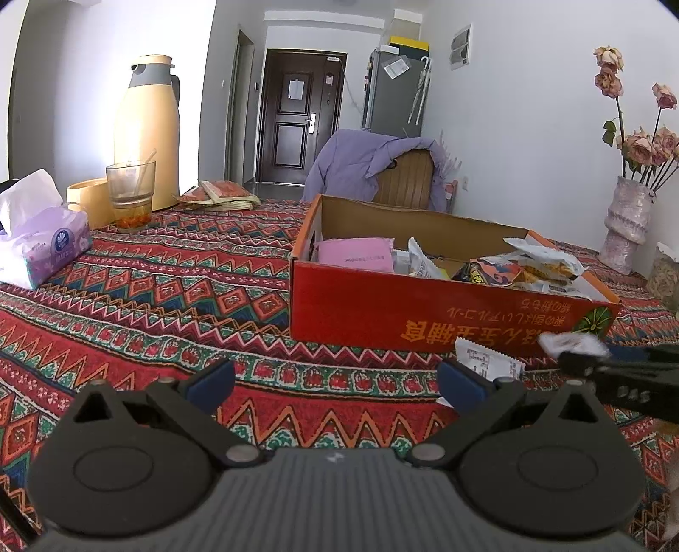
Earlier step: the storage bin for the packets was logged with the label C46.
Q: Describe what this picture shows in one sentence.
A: A dark gripper reaches over a table with a patterned red cloth, where an open red box of packets sits among a thermos, a glass, a tissue pack and a vase of flowers, with a door in the background.
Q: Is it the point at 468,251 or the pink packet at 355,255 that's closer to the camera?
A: Pretty sure it's the pink packet at 355,255.
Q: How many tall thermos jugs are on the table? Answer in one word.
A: One
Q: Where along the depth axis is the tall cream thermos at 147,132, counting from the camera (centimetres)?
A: Roughly 45 centimeters from the viewpoint.
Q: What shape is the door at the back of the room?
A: A tall rectangle
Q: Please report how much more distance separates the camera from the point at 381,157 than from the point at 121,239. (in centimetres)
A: 74 centimeters farther.
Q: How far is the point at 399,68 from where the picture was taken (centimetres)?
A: That's 244 centimeters.
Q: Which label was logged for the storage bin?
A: C46
